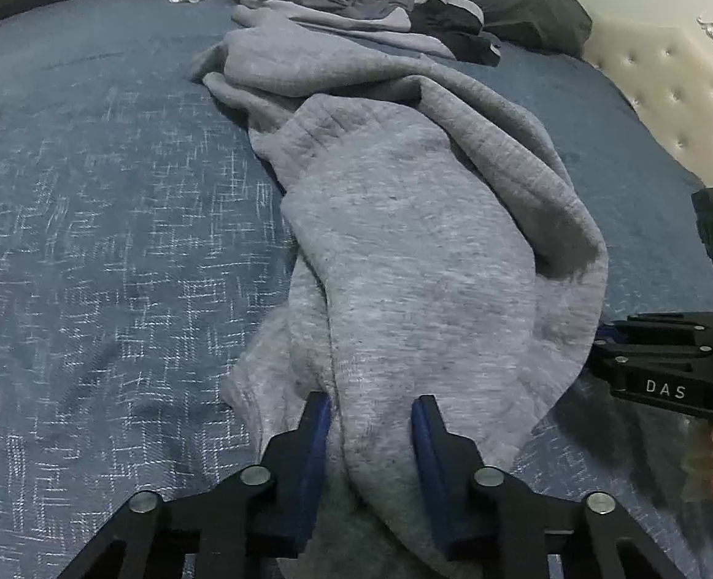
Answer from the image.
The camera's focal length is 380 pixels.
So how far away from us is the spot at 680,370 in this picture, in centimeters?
Approx. 12.3 cm
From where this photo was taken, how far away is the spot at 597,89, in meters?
Approx. 0.753 m
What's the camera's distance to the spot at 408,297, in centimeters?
Approx. 13.6 cm
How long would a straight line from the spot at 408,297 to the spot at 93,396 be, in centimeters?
Approx. 15.1 cm
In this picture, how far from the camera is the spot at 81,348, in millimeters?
Approx. 150 mm
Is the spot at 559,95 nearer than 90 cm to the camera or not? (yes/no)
Yes
